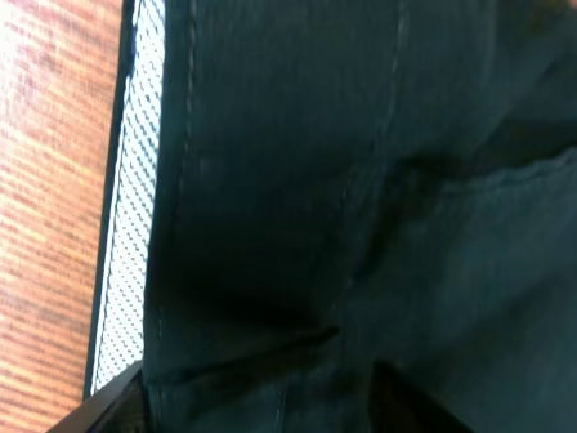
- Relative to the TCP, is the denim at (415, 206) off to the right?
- yes
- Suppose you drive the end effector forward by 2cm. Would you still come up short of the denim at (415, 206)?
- yes
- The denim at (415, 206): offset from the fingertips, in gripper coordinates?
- 4.2cm right, 2.7cm up, 3.7cm forward
